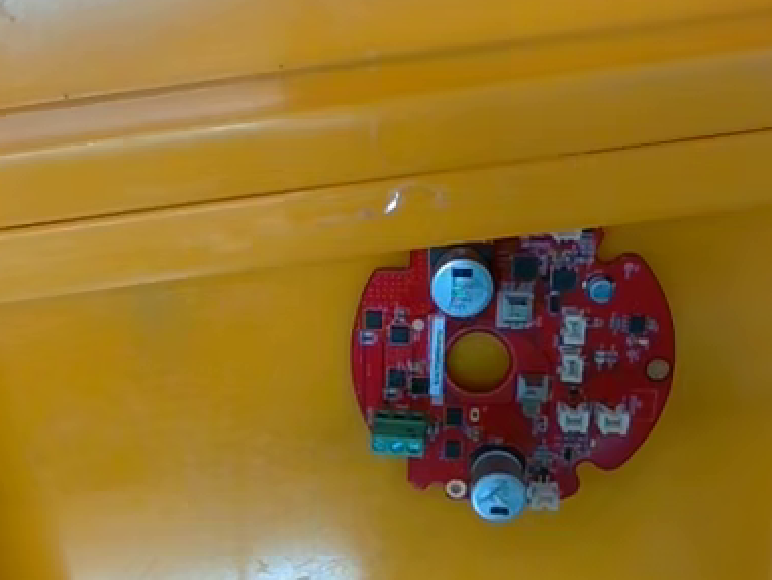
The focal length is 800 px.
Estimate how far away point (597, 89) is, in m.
0.15
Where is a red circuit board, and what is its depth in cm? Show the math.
Position in the image: (572, 376)
Edge pixels: (356, 391), (674, 358)
Size in pixels = sqrt((674 - 356)^2 + (391 - 358)^2) = 320 px
Physical size: about 9.1 cm
Depth = focal length * physical size / size in pixels = 800 * 9.1 / 320 = 22.8 cm
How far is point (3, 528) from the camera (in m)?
0.26
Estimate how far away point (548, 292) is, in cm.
22.1
